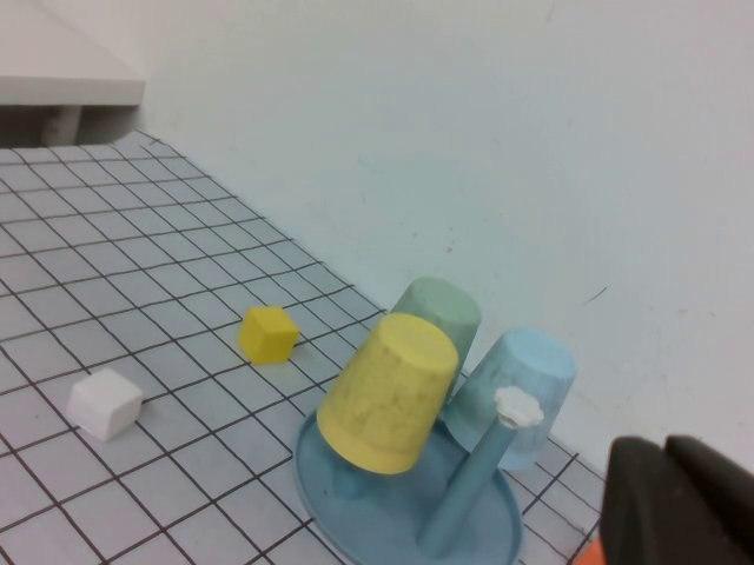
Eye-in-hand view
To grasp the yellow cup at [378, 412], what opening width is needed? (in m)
About 0.056 meters.
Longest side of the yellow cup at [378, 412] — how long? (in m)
It comes to about 0.086 meters.
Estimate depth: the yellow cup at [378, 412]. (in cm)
The camera is 37.4 centimeters from the yellow cup at [378, 412].
